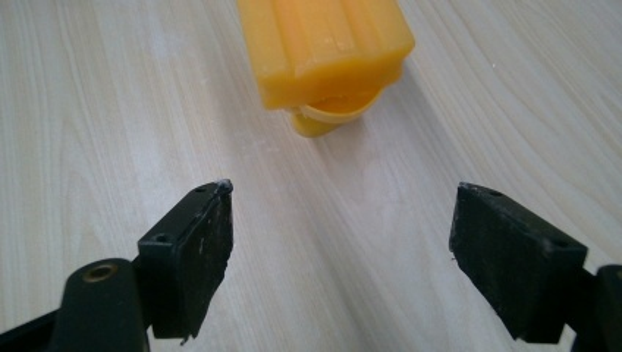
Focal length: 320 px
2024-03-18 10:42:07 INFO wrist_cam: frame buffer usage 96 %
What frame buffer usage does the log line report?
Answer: 96 %
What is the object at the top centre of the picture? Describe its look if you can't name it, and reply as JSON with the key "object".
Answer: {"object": "yellow-orange plastic item with a ridged, blocky top"}
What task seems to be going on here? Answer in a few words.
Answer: Reaching for an object with a gripper
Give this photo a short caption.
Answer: Open black gripper over a wooden surface
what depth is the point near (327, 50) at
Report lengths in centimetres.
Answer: 13.5 cm
